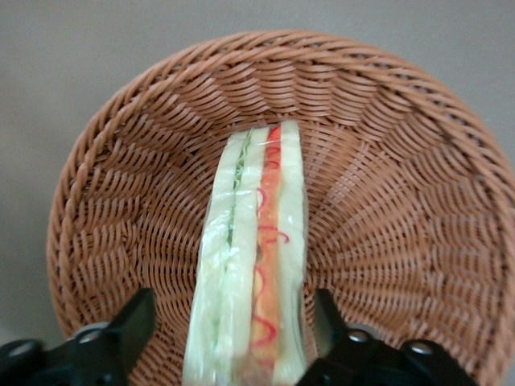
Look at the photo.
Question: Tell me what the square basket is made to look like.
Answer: The basket is round, not square, and it has a woven wicker look.

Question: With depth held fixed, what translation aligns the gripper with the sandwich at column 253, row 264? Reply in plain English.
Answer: The offset is 0.9 centimetres to the right and 2.7 centimetres up.

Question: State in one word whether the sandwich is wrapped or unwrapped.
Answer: Wrapped

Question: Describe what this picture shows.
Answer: A wrapped sandwich with layered fillings lies in a round brown wicker basket on a grey surface, with two black gripper fingers at the bottom edge.

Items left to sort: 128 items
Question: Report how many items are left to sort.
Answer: 128 items

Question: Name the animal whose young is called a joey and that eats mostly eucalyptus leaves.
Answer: The koala

